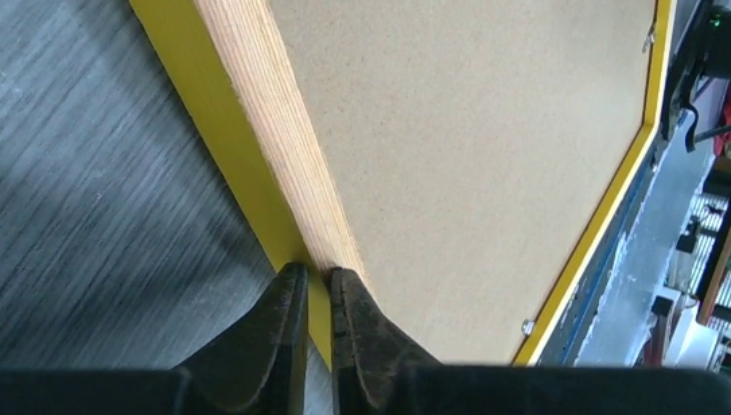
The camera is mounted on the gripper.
- Depth to the spot at (x=374, y=144), please. (in cm) Return JSON.
- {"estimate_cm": 17.3}
- The spot at (x=374, y=144) is how far from the spot at (x=207, y=139), in cm? Return JSON.
- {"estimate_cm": 6.2}
- Depth of the spot at (x=207, y=139) from the viewer, in cm? Return JSON.
- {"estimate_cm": 12.3}
- Depth comparison between the spot at (x=291, y=177) and the spot at (x=353, y=268): which is farther? Return JSON.
- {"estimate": "spot at (x=353, y=268)"}
- Depth of the spot at (x=322, y=348) from the viewer, in cm? Return JSON.
- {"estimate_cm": 17.3}
- Is the spot at (x=306, y=147) out past 7 centimetres from the camera? Return JSON.
- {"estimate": true}
- what is distance between the spot at (x=306, y=147) and the spot at (x=353, y=268)
(in cm) Return JSON.
- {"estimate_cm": 4.1}
- Measure the straight-line distance from the spot at (x=152, y=318) to the spot at (x=322, y=348). (in cm) Return JSON.
- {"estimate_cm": 6.0}
